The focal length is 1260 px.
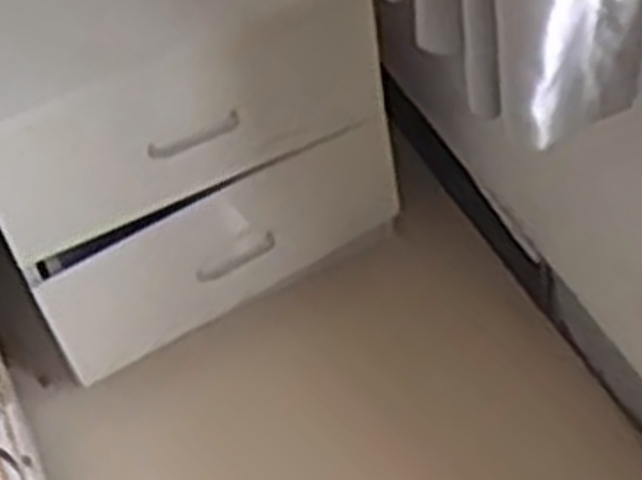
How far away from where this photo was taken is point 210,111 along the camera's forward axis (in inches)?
52.49

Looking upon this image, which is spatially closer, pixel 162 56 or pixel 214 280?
pixel 162 56

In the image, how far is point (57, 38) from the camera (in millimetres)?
1277

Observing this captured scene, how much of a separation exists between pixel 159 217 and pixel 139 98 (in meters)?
0.158

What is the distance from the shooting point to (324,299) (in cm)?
164.6

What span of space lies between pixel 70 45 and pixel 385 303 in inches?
21.95

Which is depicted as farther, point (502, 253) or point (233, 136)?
point (502, 253)

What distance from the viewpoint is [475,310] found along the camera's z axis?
158.6cm

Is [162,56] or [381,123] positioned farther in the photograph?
[381,123]

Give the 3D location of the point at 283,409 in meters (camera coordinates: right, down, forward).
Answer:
(-0.045, 0.207, 1.547)

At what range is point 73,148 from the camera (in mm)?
1297

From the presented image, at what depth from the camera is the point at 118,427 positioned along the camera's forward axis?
1.517 meters

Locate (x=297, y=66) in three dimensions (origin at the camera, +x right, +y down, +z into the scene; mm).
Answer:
(-24, -184, 1334)

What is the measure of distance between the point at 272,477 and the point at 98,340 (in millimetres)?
256

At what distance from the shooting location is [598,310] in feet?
4.538

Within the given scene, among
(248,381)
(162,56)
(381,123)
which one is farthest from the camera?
(248,381)

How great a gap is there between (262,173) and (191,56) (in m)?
0.184

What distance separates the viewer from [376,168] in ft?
4.863

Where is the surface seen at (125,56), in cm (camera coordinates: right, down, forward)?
(-19.7, -18.6, 128.1)

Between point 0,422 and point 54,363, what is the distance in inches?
17.20

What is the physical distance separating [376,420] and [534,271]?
265mm

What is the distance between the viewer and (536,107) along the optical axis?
1.019 meters

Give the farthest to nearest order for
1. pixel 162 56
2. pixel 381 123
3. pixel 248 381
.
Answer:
pixel 248 381, pixel 381 123, pixel 162 56
